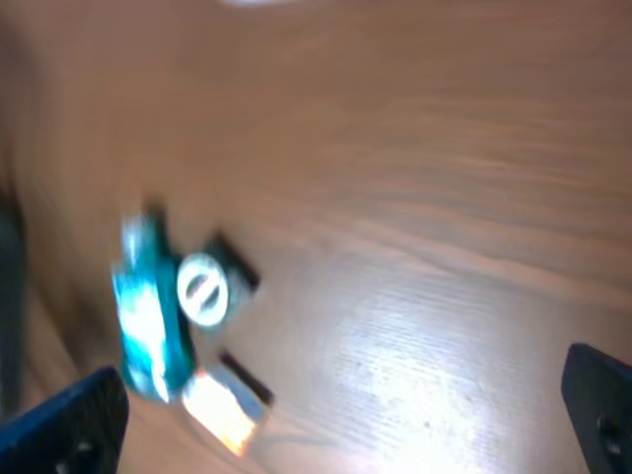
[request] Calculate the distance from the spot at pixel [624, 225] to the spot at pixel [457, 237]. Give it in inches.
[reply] 4.1
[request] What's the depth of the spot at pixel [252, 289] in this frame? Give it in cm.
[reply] 40.1
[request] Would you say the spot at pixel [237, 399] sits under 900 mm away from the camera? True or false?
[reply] true
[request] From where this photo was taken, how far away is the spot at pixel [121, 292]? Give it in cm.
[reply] 43.1
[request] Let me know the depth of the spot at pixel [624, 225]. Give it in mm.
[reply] 262
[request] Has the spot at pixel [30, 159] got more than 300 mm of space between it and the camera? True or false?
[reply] true
